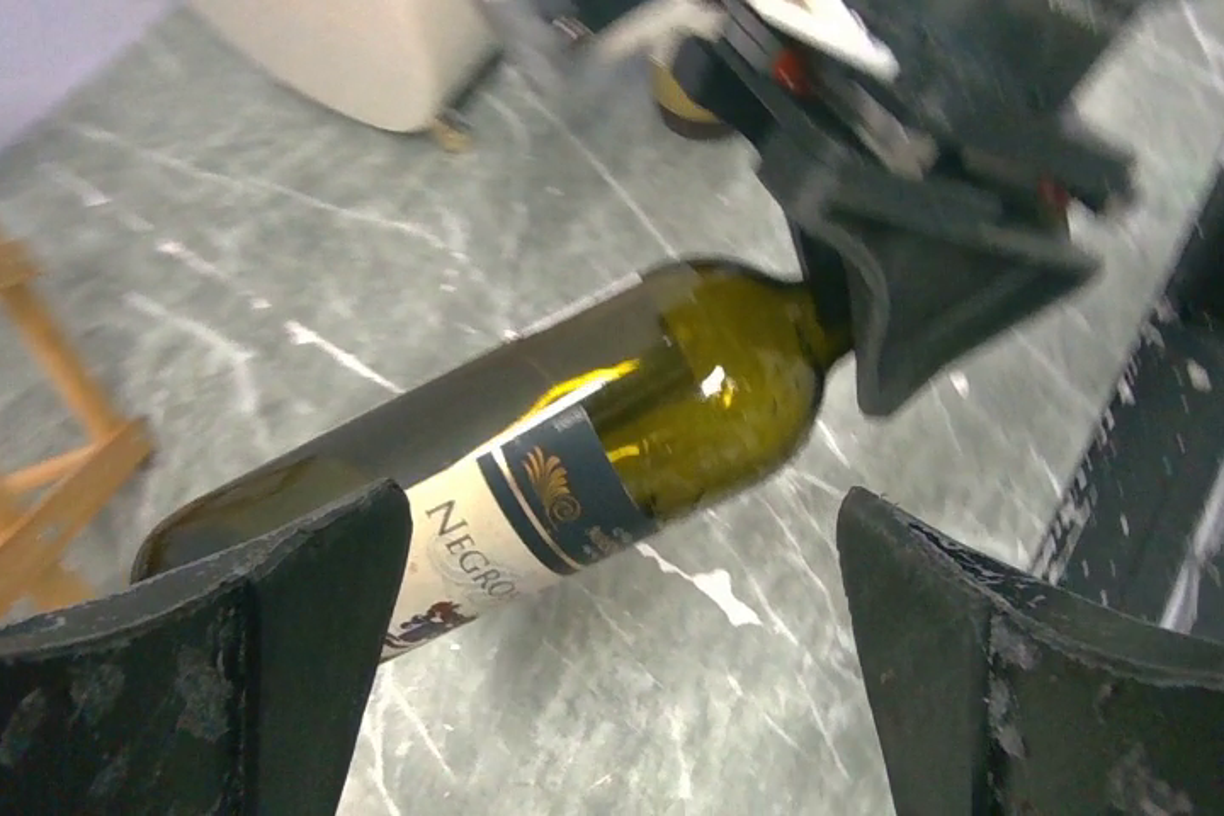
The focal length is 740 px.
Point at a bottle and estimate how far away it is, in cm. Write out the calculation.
Location: (640, 407)
Edge pixels: (454, 370), (560, 577)
Size in pixels = sqrt((560 - 454)**2 + (577 - 370)**2) = 233 px
Actual size ~ 6.6 cm
Depth = focal length * actual size / size in pixels = 740 * 6.6 / 233 = 21.0 cm
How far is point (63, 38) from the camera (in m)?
0.513
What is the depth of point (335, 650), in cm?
11.4
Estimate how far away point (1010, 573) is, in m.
0.101
